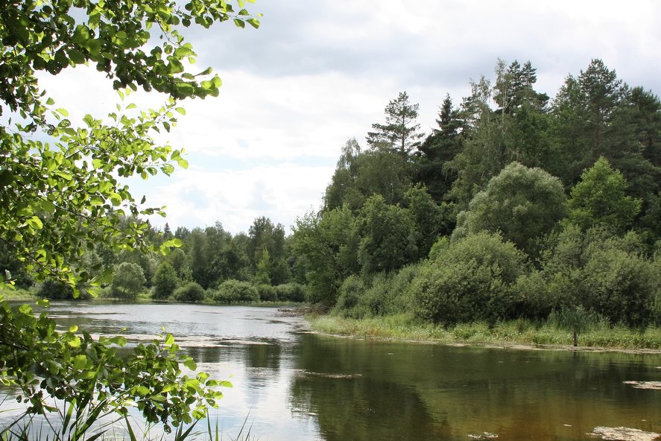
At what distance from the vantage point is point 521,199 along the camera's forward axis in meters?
44.7

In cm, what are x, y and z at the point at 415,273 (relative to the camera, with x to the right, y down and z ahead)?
(628, 395, 4536)

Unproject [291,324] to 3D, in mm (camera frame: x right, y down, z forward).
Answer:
(-2883, 7747, 45428)

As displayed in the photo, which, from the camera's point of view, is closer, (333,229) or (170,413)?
(170,413)

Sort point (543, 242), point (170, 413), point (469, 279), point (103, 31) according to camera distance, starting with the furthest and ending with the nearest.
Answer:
1. point (543, 242)
2. point (469, 279)
3. point (170, 413)
4. point (103, 31)

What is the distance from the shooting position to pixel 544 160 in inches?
2211

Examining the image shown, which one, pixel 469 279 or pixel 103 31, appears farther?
pixel 469 279

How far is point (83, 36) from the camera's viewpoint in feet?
9.93

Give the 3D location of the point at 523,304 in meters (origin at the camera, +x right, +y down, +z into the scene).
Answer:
(11.01, 4.80, 35.06)

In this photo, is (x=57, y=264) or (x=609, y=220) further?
(x=609, y=220)

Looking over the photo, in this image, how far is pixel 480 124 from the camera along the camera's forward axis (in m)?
55.8

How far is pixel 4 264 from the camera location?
4871 mm

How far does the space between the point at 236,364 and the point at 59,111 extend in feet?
56.1

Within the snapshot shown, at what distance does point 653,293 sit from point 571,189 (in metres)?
20.5

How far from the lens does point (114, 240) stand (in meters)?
4.24

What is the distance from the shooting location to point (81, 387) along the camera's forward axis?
11.5ft

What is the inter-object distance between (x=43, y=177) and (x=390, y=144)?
219ft

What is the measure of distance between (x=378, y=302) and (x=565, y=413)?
3158cm

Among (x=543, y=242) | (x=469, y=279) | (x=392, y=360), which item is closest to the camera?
(x=392, y=360)

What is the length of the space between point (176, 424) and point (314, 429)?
8.25m

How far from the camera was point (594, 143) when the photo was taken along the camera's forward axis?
5702 cm

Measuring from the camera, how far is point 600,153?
56.0m

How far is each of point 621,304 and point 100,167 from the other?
33.2 m
